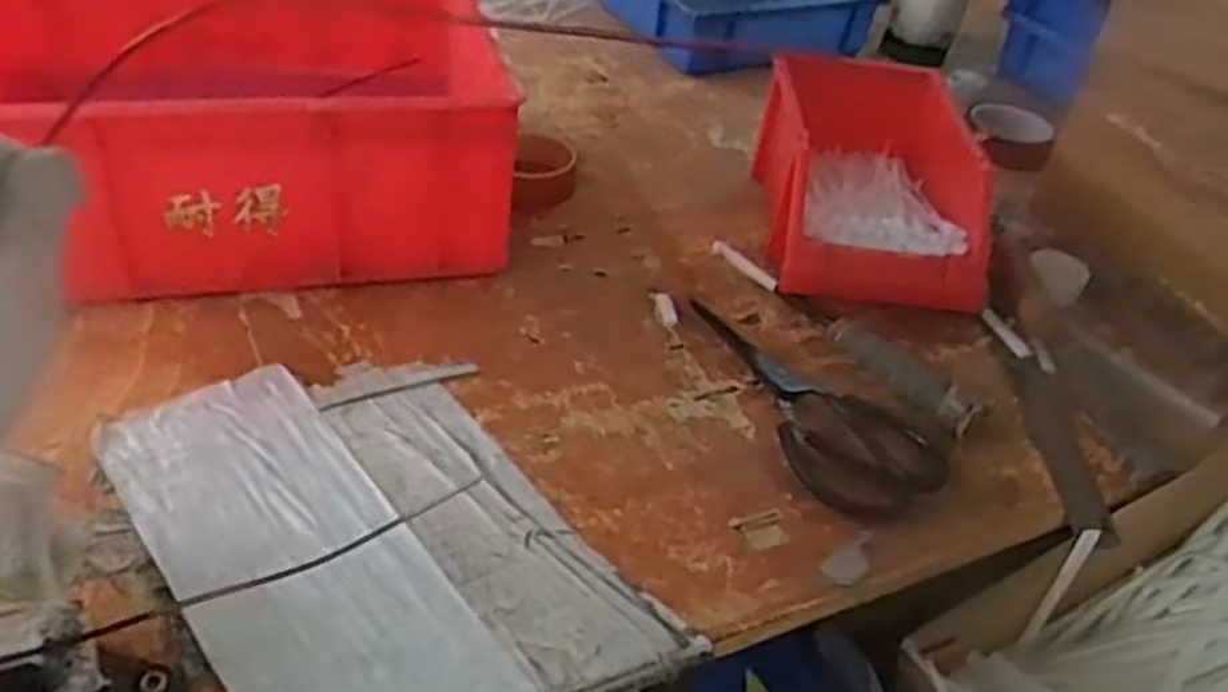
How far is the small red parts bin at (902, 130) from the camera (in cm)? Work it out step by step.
Edge pixels: (872, 61), (872, 302)
Actual size across the line of sight: about 19.9 cm
Size in pixels = 302 - 61 = 241 px
Focal length: about 990 px
Depth = focal length * actual size / size in pixels = 990 * 19.9 / 241 = 81.7 cm
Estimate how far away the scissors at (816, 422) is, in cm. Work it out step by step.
Edge pixels: (689, 306), (943, 453)
Actual size across the line of sight: about 20.1 cm
Size in pixels = sqrt((943 - 689)^2 + (453 - 306)^2) = 293 px
Depth = focal length * actual size / size in pixels = 990 * 20.1 / 293 = 67.9 cm
